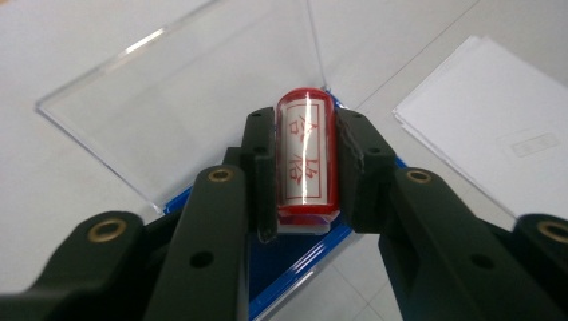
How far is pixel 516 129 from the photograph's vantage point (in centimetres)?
20.0

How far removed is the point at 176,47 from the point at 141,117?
69mm

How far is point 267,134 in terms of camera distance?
0.309 feet

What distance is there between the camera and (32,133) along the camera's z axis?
0.215 meters

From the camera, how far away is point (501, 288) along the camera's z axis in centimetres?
4.8

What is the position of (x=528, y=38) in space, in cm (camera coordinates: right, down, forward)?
(19.5, -9.8, 23.1)

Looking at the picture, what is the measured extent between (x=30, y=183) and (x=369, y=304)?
0.237 m

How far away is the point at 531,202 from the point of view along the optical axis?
7.17 inches

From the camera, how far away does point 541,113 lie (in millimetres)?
204

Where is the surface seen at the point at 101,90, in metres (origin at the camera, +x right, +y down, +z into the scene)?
(-0.084, -0.033, 0.133)

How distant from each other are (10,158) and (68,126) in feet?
0.429

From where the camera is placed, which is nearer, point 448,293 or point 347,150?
point 448,293

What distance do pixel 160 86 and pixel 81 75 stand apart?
0.227 feet

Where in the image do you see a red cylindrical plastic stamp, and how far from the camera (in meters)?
(307,157), 0.101 meters

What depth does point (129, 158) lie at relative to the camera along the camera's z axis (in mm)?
205

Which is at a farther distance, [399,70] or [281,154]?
[399,70]

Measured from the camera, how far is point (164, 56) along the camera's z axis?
227 millimetres

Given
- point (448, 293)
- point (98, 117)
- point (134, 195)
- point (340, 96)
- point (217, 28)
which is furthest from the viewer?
point (217, 28)
